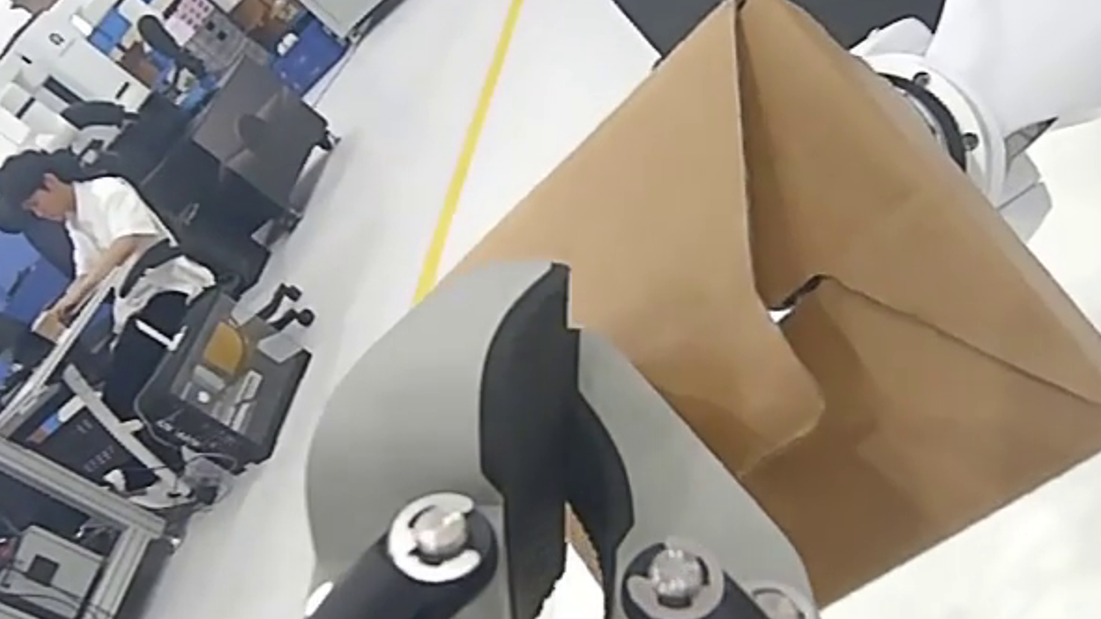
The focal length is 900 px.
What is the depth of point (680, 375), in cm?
14.6
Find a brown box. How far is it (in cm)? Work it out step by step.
Location: (764, 228)
Endpoints: (615, 113), (1004, 503)
Size in the image = √((1004 - 615)² + (503 - 113)²) = 551 px
True size ≈ 9.1 cm
Depth = focal length · true size / size in the image = 900 · 9.1 / 551 = 14.9 cm
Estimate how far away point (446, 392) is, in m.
0.101
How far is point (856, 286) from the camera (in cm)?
13.9
